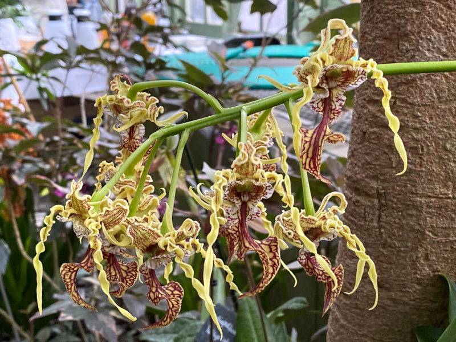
Measured across, the yellow orchid flower at <245, 207> comes to 2 inches.
Of the orchid inflorescence and the green leaf at <336, 12>, the camera is farther from the green leaf.
From where the picture was taken, the yellow orchid flower at <245, 207> is about 16 inches away.
